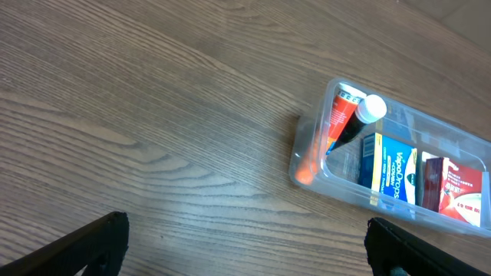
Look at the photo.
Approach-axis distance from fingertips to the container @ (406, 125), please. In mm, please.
It's 260 mm.
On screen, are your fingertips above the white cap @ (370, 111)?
No.
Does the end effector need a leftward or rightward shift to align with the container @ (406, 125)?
Hmm, right.
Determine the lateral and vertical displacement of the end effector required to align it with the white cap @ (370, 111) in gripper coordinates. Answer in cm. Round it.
It's 15 cm to the right and 3 cm down.
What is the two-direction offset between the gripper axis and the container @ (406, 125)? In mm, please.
To center the container @ (406, 125) on the tool axis, the gripper moves 233 mm to the right and 69 mm down.
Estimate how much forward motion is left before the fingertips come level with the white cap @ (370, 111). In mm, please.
About 205 mm along the axis.
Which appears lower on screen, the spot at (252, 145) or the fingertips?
The fingertips are lower in the picture.
